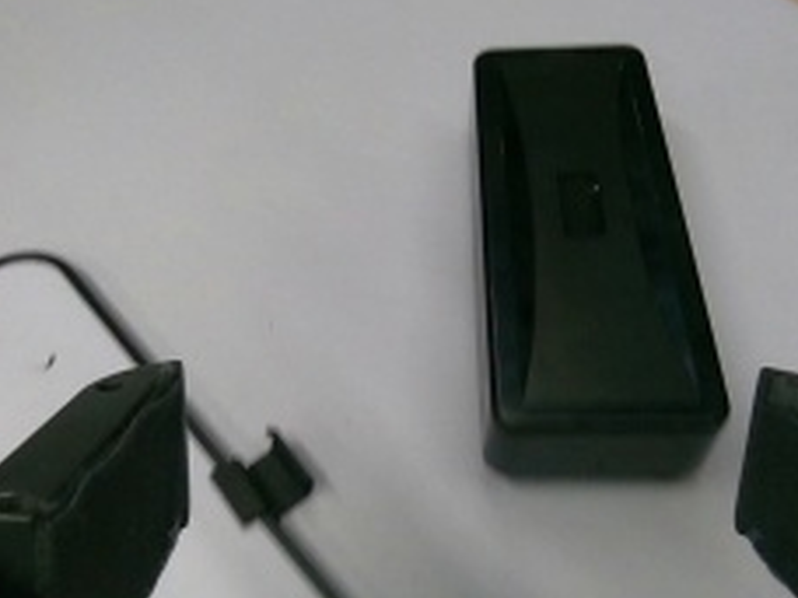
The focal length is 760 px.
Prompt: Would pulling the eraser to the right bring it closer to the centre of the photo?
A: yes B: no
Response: B: no

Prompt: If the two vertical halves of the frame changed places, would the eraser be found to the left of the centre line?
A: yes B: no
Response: A: yes

